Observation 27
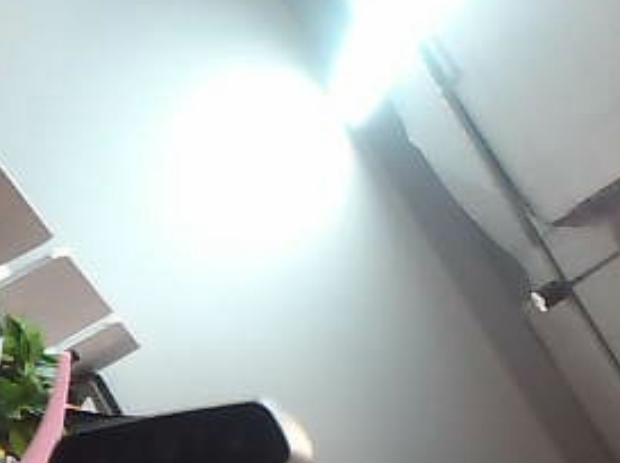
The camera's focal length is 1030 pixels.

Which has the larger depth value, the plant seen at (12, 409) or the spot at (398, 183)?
the spot at (398, 183)
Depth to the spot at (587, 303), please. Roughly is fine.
15 feet
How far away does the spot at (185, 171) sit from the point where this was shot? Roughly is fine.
16 feet
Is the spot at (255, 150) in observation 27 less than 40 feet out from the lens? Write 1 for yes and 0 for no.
1
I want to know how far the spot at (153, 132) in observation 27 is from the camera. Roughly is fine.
16 feet
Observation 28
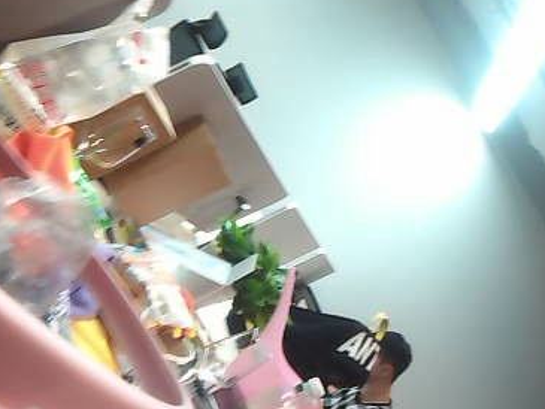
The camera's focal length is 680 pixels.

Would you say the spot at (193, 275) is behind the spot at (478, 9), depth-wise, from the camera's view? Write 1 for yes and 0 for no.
0
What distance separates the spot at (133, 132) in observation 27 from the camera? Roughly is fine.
16 feet
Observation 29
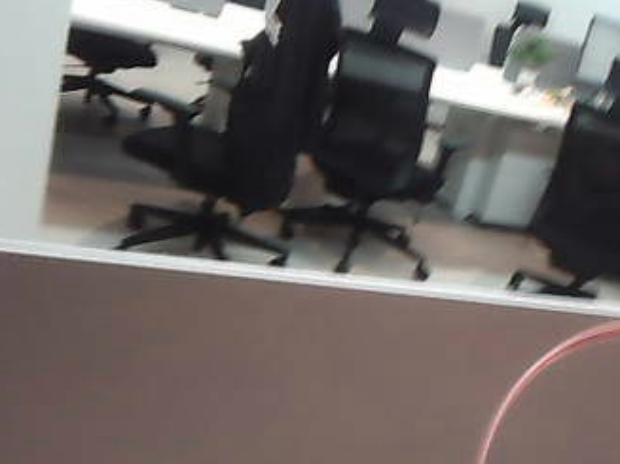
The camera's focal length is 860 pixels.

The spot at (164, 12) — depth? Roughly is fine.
13 feet
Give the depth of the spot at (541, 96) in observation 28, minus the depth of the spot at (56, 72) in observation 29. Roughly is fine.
7 feet
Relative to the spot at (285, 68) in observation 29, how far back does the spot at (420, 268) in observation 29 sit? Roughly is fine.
3 feet
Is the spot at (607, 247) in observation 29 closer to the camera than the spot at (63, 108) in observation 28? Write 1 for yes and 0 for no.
0
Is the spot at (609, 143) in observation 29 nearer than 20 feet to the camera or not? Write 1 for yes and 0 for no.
1
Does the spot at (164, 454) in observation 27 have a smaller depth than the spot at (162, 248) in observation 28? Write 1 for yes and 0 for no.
1
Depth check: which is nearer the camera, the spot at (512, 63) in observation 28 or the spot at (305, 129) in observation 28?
the spot at (512, 63) in observation 28
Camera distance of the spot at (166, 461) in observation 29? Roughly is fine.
2 feet
